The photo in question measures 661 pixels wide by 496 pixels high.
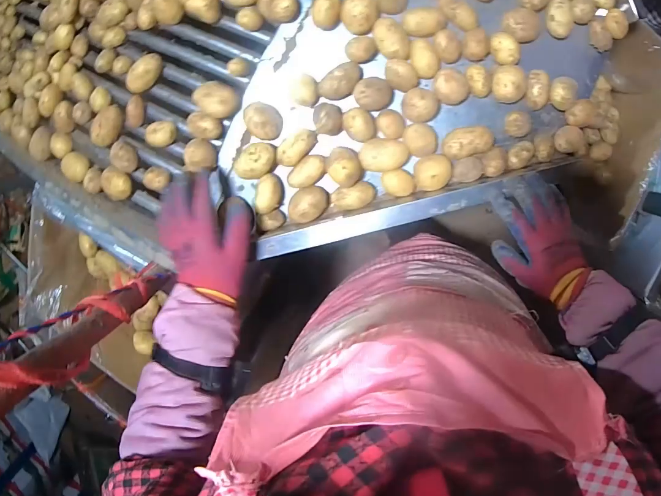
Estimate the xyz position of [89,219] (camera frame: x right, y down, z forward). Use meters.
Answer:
(-0.364, -0.029, 0.476)

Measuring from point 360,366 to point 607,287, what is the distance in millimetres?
306

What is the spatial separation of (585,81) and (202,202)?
56.0cm

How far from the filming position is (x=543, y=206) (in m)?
0.395

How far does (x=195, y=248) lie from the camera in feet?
1.329

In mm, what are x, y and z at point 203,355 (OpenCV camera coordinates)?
(-137, 112, 370)

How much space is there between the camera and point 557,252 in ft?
1.308

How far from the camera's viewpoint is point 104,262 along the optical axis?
0.710 metres

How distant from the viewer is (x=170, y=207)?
1.411ft

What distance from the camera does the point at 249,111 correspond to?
0.424 metres

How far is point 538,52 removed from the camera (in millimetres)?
423

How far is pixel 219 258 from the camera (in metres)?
0.407

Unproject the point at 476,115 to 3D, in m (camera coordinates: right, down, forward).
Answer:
(0.187, -0.173, 0.444)

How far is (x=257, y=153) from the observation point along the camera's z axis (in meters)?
0.437
